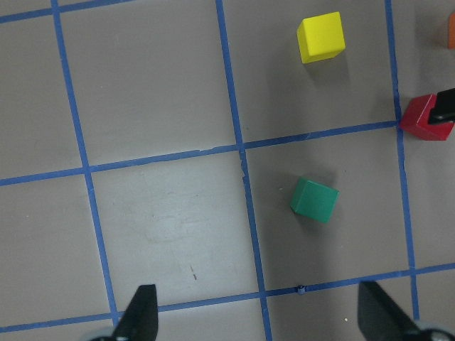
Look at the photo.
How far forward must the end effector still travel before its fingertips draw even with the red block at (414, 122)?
0.307 m

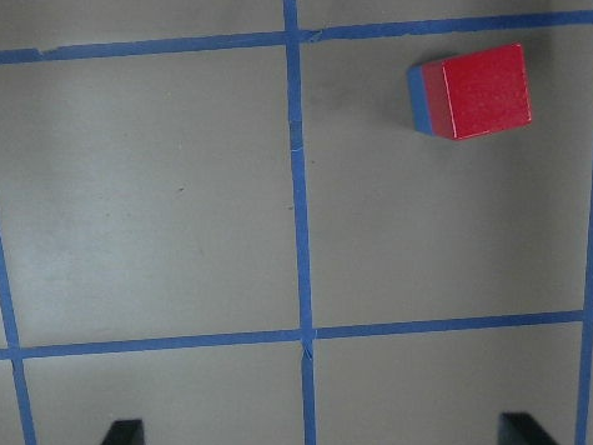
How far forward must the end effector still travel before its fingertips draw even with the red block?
0.206 m

